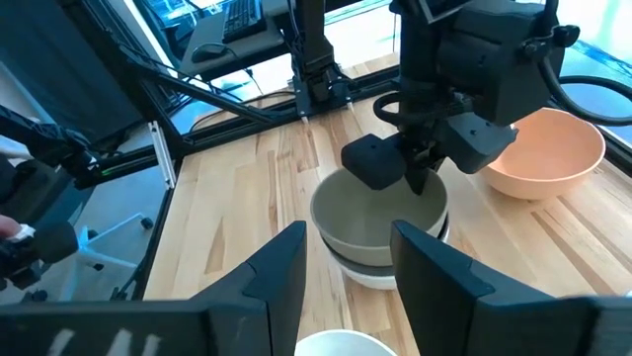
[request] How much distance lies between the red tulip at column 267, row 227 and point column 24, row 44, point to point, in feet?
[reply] Not in view
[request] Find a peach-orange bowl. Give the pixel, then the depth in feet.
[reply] column 543, row 152, 1.5 ft
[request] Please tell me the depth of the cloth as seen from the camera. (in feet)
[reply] No cloth in this image
